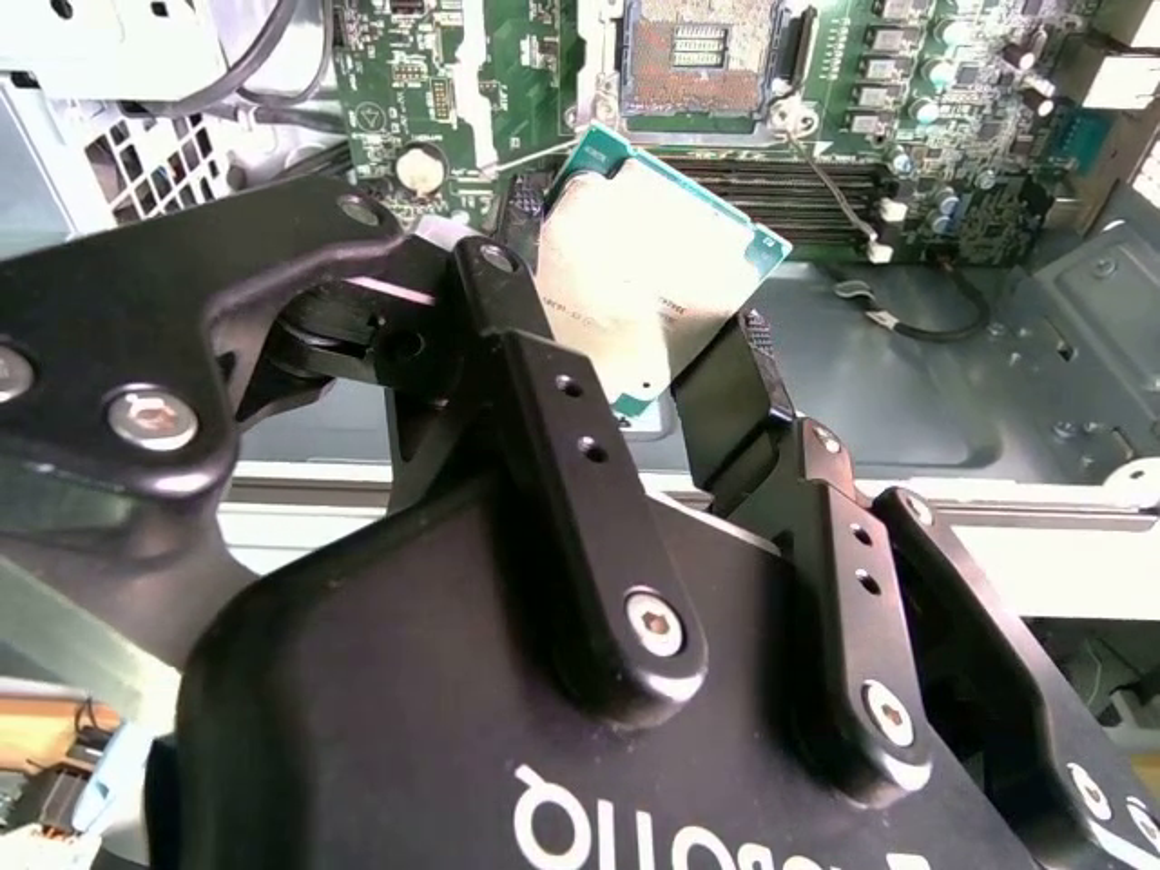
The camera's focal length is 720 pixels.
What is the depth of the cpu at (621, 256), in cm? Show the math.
Real size ~ 4.5 cm
Edges: (549, 193), (711, 336)
Size in pixels = sqrt((711 - 549)**2 + (336 - 193)**2) = 216 px
Distance from the camera = focal length * real size / size in pixels = 720 * 4.5 / 216 = 15.0 cm
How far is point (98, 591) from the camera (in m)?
0.063
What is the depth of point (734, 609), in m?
0.086
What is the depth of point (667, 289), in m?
0.149
